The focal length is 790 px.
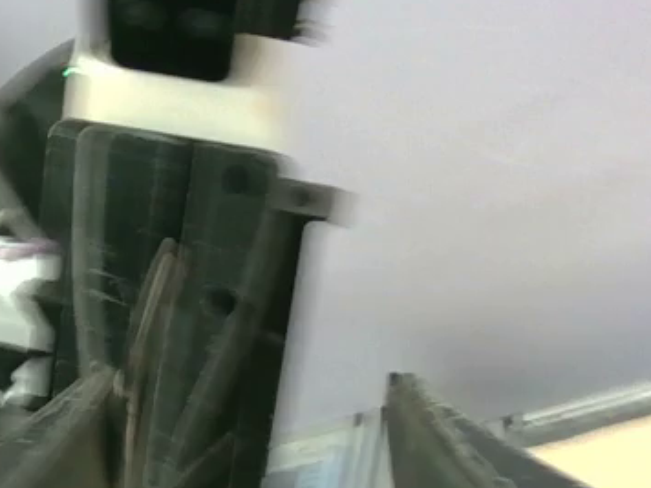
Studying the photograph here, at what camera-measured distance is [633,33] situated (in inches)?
24.02

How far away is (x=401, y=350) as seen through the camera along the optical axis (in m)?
0.771

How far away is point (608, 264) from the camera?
0.692 m

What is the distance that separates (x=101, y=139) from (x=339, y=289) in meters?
0.565

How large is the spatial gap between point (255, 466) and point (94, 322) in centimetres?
6.3

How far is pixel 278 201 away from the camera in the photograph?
0.656 ft

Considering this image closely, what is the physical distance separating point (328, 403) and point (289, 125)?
298mm

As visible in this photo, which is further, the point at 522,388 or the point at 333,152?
the point at 522,388

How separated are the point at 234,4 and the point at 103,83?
1.74 inches

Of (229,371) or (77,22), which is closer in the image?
(229,371)

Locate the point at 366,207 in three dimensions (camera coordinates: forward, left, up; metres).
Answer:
(0.711, -0.035, 0.031)

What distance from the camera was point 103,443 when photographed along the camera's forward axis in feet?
0.468

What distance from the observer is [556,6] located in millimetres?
610

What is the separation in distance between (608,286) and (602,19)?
225mm

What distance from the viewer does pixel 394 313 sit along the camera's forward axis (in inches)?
29.69

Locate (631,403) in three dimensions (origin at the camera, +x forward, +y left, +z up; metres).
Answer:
(0.659, -0.249, -0.131)

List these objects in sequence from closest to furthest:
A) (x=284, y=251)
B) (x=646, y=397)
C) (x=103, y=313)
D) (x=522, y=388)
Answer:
(x=103, y=313) → (x=284, y=251) → (x=646, y=397) → (x=522, y=388)

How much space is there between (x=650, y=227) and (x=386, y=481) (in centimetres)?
30.9

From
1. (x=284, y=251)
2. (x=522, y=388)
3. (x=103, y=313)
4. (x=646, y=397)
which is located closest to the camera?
(x=103, y=313)

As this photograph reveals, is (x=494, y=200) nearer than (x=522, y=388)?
Yes

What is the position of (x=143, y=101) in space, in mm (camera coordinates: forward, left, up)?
(220, 51, 39)

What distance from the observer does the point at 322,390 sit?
81.0 cm

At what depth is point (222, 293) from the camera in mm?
191
